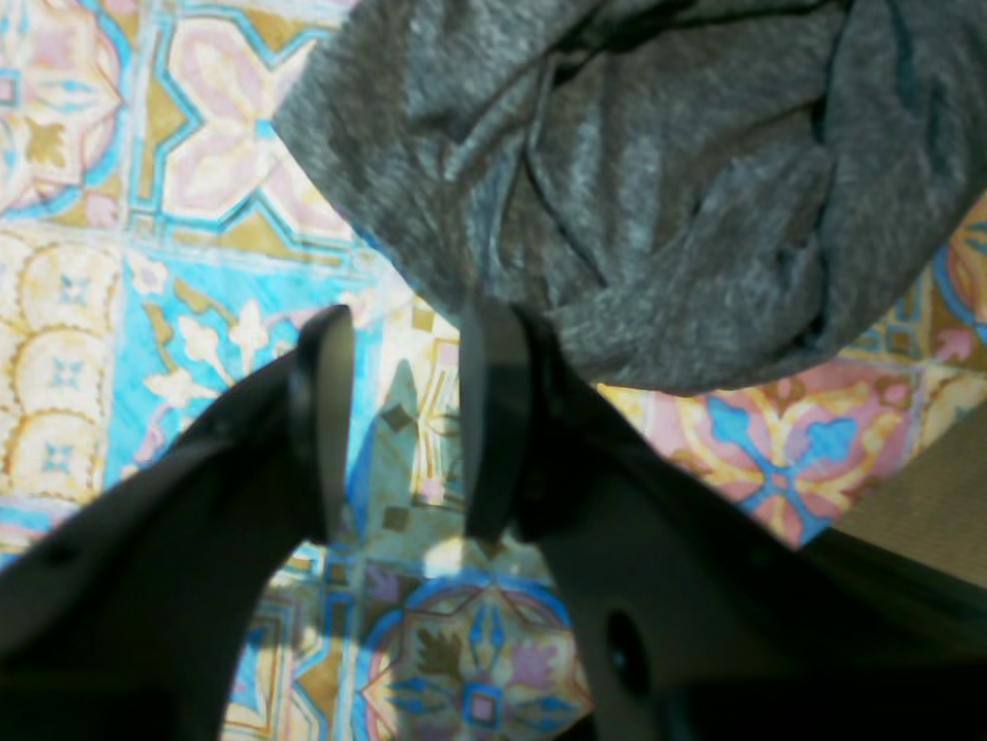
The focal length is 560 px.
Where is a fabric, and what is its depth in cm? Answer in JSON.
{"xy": [636, 176], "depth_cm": 17.4}
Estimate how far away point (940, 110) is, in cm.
16.6
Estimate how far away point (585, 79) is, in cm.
17.7
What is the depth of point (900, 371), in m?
0.182
